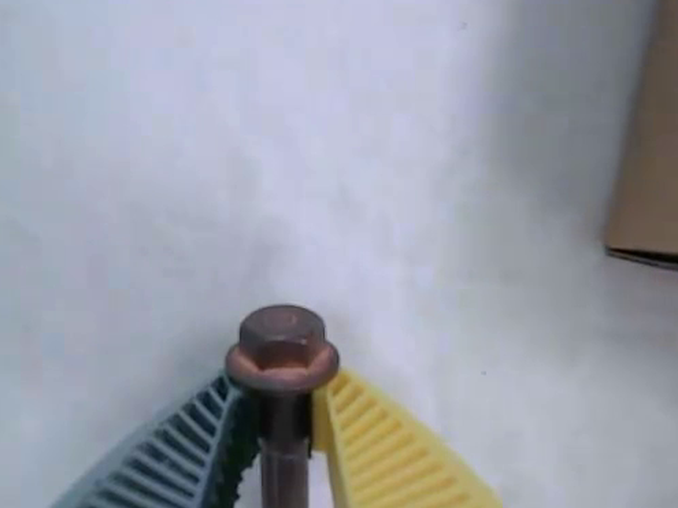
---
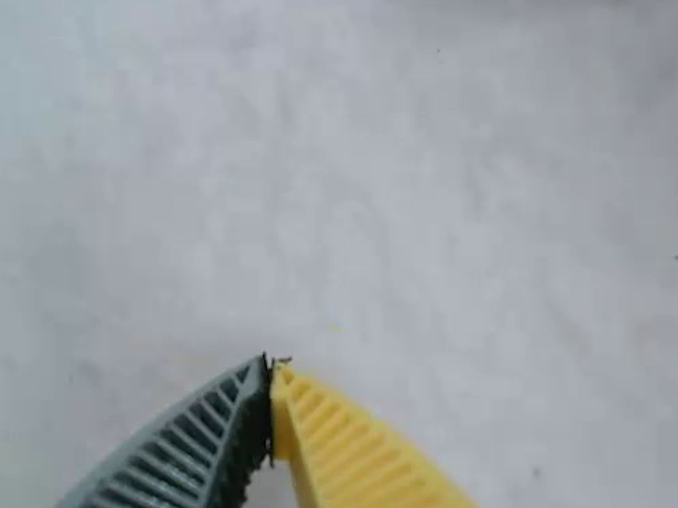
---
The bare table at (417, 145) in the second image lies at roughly 16.0 centimeters from the camera.
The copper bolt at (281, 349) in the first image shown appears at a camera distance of 10.9 centimeters.
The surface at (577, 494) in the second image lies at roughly 13.1 centimeters from the camera.
